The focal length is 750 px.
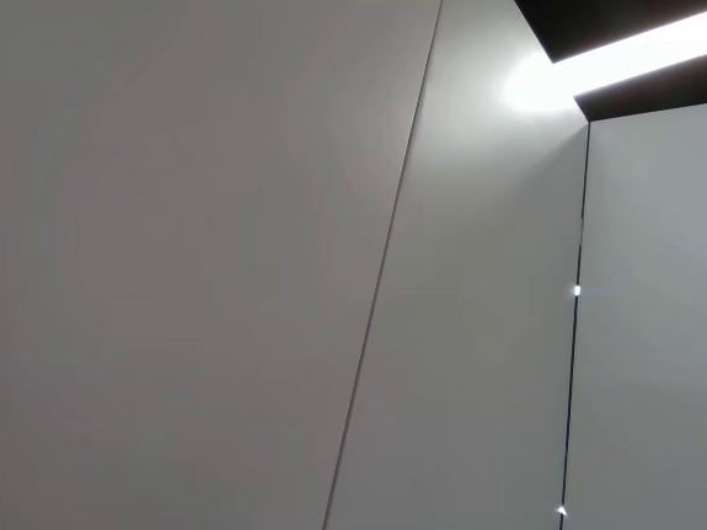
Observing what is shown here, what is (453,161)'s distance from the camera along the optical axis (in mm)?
752

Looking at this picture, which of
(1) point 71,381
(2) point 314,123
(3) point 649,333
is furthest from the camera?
(3) point 649,333

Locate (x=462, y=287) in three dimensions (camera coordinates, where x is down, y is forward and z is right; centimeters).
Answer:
(2.2, 73.1, 10.6)

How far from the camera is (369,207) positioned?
62.2cm

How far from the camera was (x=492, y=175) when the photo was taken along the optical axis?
2.699ft

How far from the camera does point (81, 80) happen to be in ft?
1.39

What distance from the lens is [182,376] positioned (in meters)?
0.45

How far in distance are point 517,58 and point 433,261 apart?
36.5cm

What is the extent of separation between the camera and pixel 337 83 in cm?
61.3

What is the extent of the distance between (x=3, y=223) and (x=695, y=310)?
739 millimetres

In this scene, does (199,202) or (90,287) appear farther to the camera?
(199,202)

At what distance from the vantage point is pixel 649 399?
0.84 meters

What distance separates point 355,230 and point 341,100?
0.355 feet

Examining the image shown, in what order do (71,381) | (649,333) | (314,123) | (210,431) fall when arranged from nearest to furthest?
(71,381) → (210,431) → (314,123) → (649,333)

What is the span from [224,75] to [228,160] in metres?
0.06

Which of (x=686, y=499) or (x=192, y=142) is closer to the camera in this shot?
(x=192, y=142)

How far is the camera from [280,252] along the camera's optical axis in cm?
52.9

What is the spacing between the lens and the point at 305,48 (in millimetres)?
585

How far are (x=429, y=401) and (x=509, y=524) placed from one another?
0.18 meters

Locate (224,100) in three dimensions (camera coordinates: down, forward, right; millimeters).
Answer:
(-112, 506, -87)

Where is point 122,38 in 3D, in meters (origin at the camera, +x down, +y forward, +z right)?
(-0.136, 0.448, -0.138)

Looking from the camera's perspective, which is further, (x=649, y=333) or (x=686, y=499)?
(x=649, y=333)

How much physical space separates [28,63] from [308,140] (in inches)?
8.67
